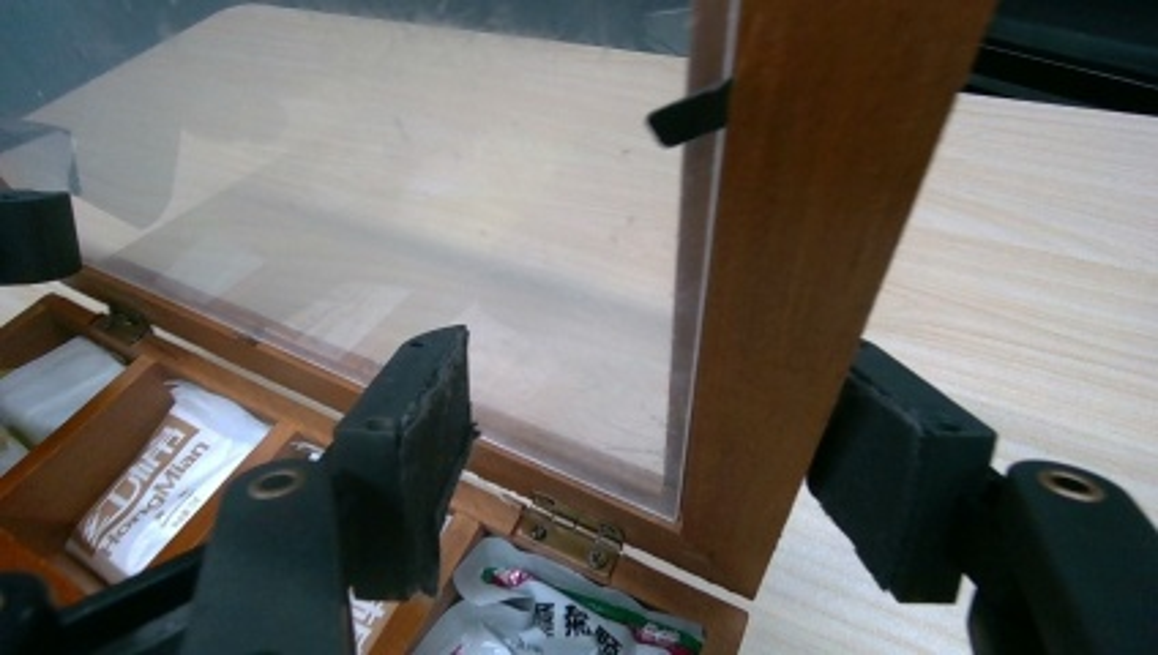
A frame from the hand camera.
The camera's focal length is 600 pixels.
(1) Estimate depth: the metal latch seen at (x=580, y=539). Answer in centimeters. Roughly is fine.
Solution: The metal latch seen at (x=580, y=539) sits about 14 centimeters away.
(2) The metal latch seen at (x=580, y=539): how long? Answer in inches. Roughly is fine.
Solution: I'd put the metal latch seen at (x=580, y=539) at 1 inch.
